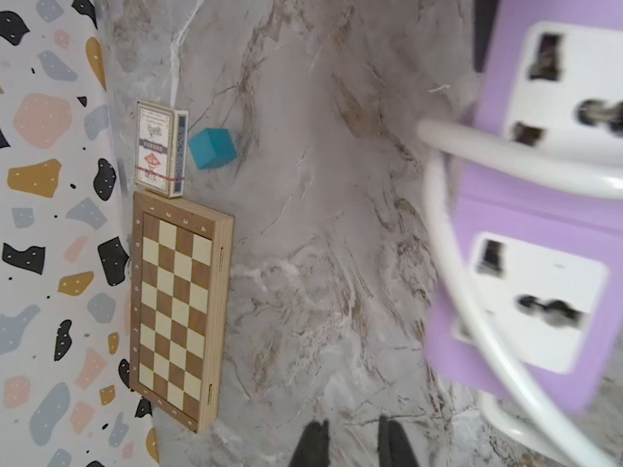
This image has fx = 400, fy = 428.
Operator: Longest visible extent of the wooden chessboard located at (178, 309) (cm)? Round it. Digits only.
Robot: 24
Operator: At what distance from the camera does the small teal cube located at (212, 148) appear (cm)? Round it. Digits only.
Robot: 39
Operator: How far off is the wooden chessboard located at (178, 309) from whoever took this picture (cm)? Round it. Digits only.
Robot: 43
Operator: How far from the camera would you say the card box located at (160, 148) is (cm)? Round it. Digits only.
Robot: 43
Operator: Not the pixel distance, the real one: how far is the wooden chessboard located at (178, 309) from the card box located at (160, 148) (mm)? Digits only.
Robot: 163
